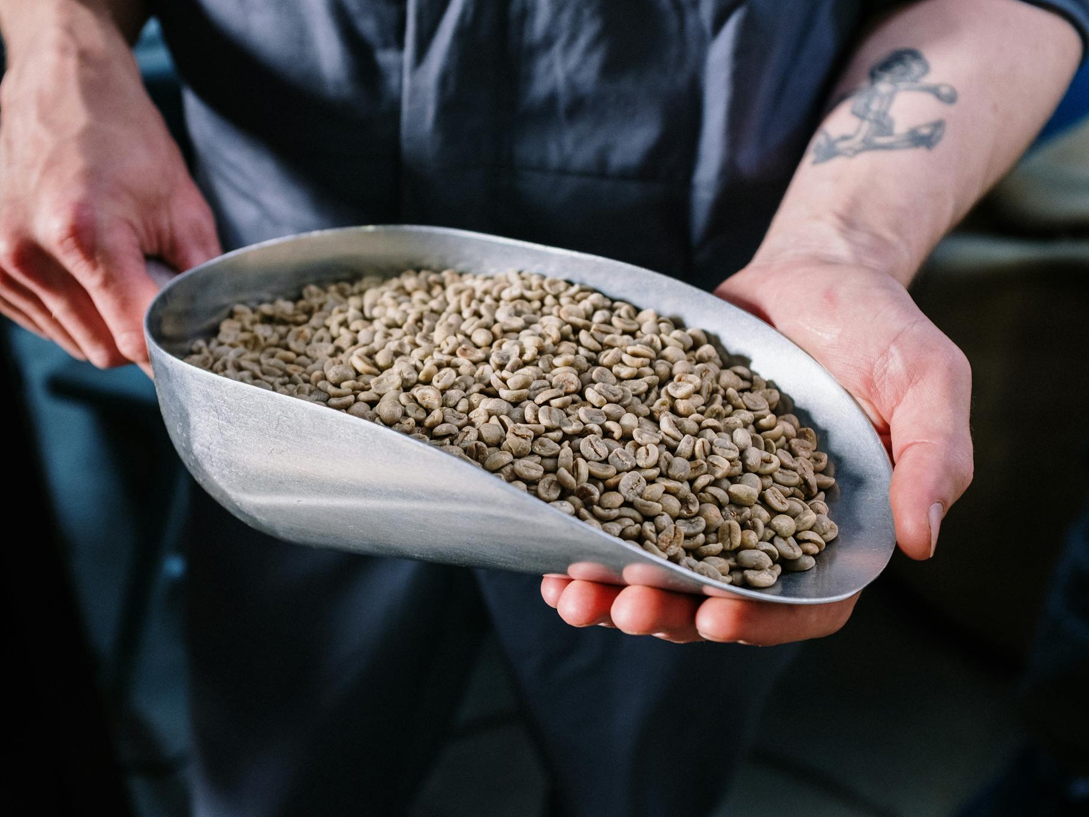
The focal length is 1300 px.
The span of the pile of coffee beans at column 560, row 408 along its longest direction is 26.1cm.
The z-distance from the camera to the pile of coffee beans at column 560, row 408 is 53.0cm.
